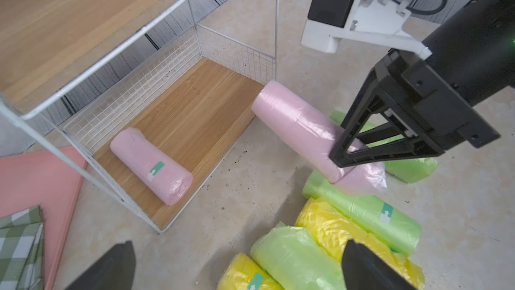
(1) When the wrist drifts right in the image from above the pink roll at (163, 175), is it going away from or toward the green roll at (394, 228)?
(1) away from
(2) toward
Solution: 2
(2) From the camera's view, to sweep the green roll at (394, 228) away from the gripper, do you sweep to the left?
(1) no
(2) yes
Solution: 1
(3) If the pink roll at (163, 175) were shoved sideways into the yellow roll at (331, 229), which side of the pink roll at (163, 175) would take the hit, right or left, as the camera sees it?
(1) left
(2) right
Solution: 2
(4) Which of the pink roll at (163, 175) or the yellow roll at (331, 229) would a wiper moving upward from the image's bottom border reach sooner?
(1) the pink roll
(2) the yellow roll
Solution: 2
